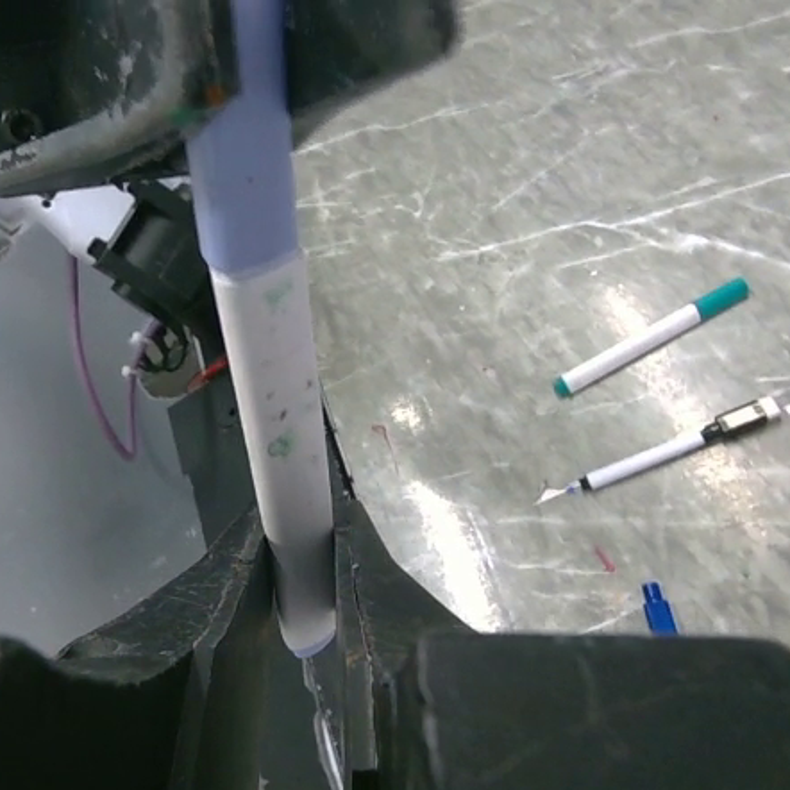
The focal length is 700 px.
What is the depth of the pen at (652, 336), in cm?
39.8
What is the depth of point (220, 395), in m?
0.561
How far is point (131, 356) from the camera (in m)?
0.625
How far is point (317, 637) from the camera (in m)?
0.140
